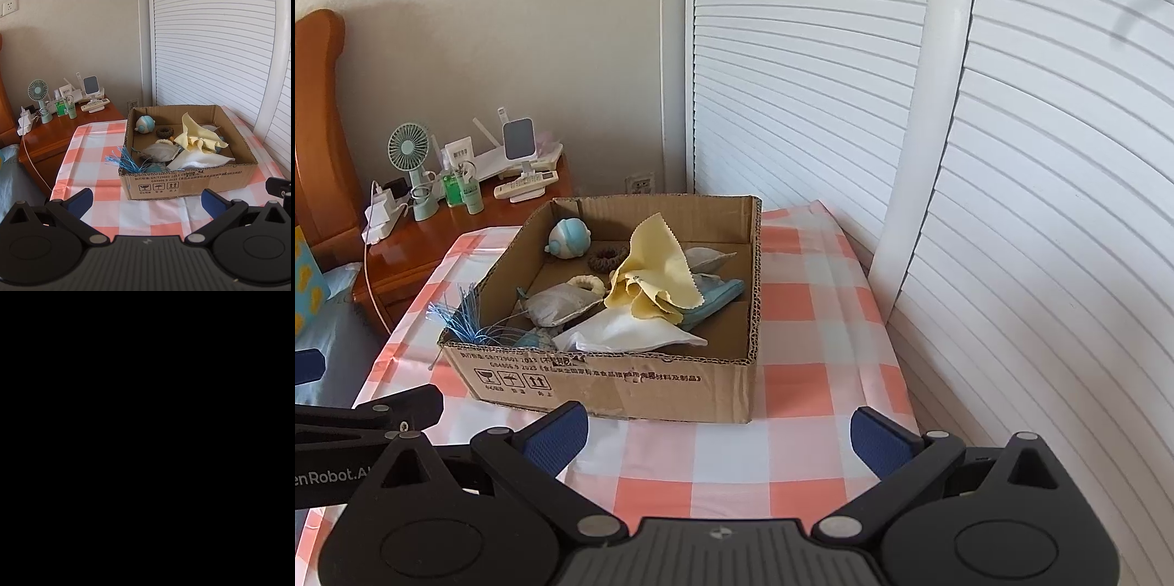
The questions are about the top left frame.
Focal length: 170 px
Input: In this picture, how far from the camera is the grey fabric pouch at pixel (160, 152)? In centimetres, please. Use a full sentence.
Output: The distance from the camera to the grey fabric pouch at pixel (160, 152) is 33.4cm.
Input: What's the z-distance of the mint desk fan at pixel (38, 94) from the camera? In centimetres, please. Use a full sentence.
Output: The mint desk fan at pixel (38, 94) lies at roughly 62.5cm from the camera.
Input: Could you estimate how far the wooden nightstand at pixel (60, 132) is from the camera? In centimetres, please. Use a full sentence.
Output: The distance between the camera and the wooden nightstand at pixel (60, 132) comes out to 62.1cm.
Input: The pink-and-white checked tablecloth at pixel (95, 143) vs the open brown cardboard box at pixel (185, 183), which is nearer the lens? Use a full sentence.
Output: Between the pink-and-white checked tablecloth at pixel (95, 143) and the open brown cardboard box at pixel (185, 183), the one more in the foreground is the open brown cardboard box.
